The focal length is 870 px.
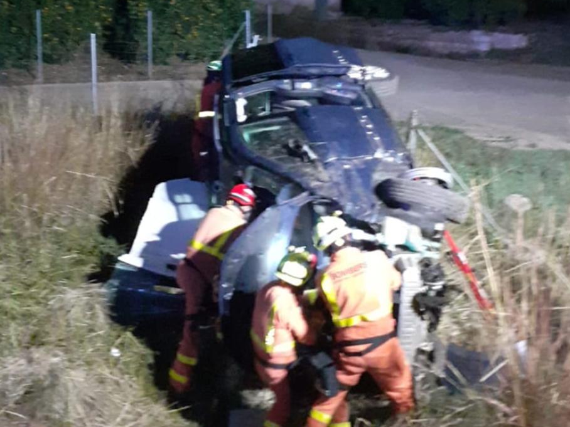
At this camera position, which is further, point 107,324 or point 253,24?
point 253,24

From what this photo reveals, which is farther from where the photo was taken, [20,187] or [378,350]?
[20,187]

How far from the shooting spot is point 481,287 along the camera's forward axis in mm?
4921

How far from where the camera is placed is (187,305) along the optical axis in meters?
5.33

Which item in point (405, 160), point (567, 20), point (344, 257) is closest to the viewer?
point (344, 257)

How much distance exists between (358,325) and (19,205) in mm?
2654

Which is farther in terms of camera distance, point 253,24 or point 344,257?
point 253,24

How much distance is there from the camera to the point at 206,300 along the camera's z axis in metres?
5.37

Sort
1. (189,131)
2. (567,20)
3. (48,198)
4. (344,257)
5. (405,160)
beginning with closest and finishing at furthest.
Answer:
(344,257), (405,160), (48,198), (189,131), (567,20)

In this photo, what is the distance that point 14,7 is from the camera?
26.4 feet

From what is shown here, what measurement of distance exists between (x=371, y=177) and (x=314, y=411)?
1373 mm

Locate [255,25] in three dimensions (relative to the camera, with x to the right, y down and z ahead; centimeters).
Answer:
(-31, -193, 892)

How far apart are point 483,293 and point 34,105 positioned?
3846mm

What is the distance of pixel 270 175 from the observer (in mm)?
5286

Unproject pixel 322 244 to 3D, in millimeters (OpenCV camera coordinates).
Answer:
(192, 161, 4476)

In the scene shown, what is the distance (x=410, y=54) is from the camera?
12336 millimetres

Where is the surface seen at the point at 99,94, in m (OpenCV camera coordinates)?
(-1.70, -1.09, 7.96)

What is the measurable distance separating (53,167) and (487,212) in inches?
125

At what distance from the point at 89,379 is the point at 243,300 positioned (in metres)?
1.00

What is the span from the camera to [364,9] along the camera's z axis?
36.6 feet

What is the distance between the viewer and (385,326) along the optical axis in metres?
4.41

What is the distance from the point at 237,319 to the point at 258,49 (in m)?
2.58

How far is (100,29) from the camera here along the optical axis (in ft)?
28.5
